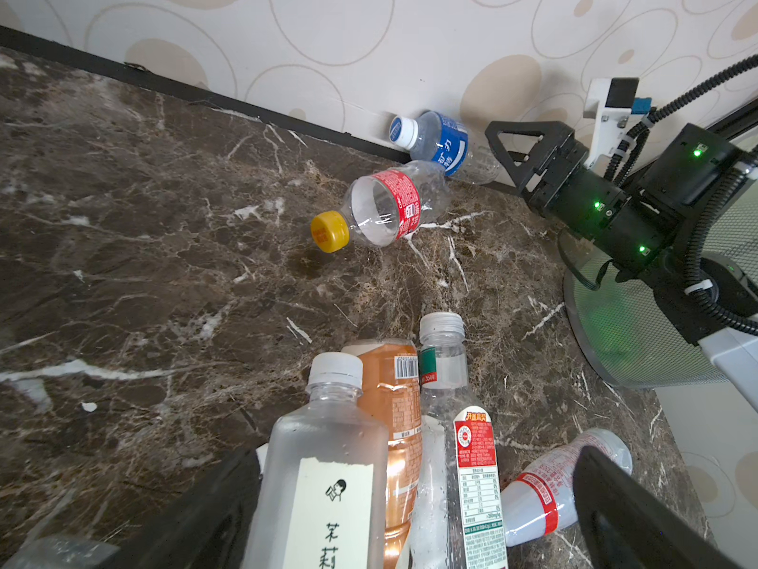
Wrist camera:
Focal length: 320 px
Please check if the fingers are aligned to the frosted white-capped bottle @ (319, 516) within 44 millimetres.

no

Please check if the fingers are aligned to the yellow cap @ (328, 226) within 40 millimetres.

no

remaining end effector advance to the frosted white-capped bottle @ (319, 516)? A rough figure will do. Spell it out.

sixteen millimetres

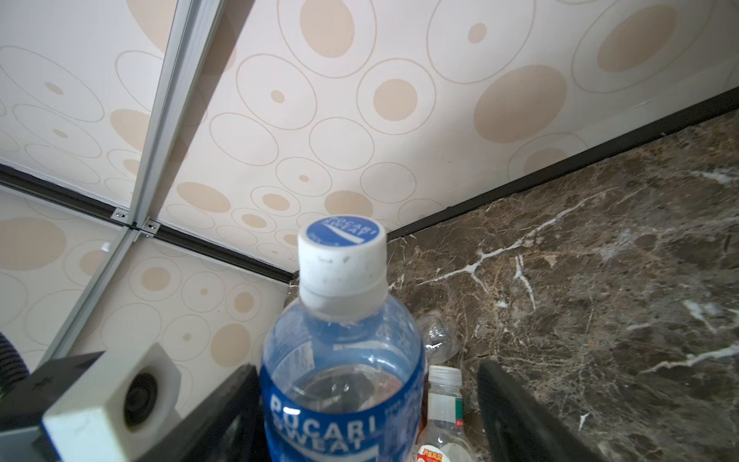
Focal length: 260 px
remaining end effector advance to the bottle @ (442, 445)? A rough figure will do. Spell it out.

eighty-eight millimetres

